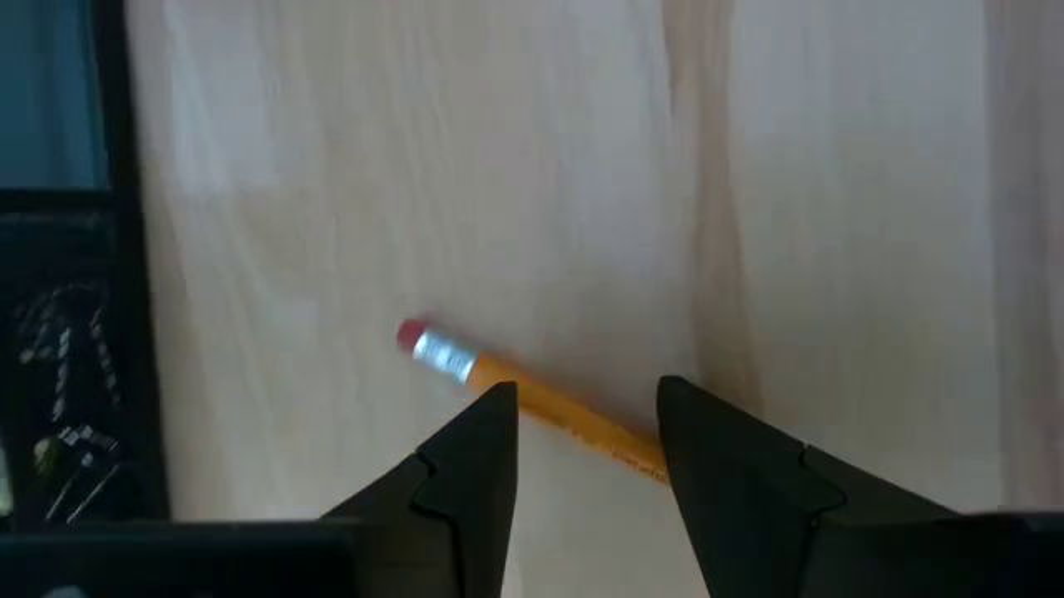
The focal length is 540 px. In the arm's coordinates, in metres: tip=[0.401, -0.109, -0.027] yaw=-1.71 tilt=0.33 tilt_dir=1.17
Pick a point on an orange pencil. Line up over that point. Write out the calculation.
Orange pencil: pixel (541, 399)
Spot straight below the gripper: (586, 399)
Gap right in the image ≈ -0.003 m
Gap up in the image ≈ 0.009 m
Image right, in the arm's axes = (cos(yaw), sin(yaw)) = (cos(-1.71), sin(-1.71)) = (-0.139, -0.990)
Image up, in the arm's axes = (-sin(yaw), cos(yaw)) = (0.990, -0.139)
Move = gap right · image right + gap up · image up = -0.003 · (-0.139, -0.990) + 0.009 · (0.990, -0.139) = (0.009, 0.002) m
New position = tip + move = (0.401, -0.109) + (0.009, 0.002) = (0.410, -0.107) m
Distance to move = √(0.009² + 0.002²) = 0.009 m
Lined up before moving (within 0.02 m)? 0.009 < 0.02, so yes
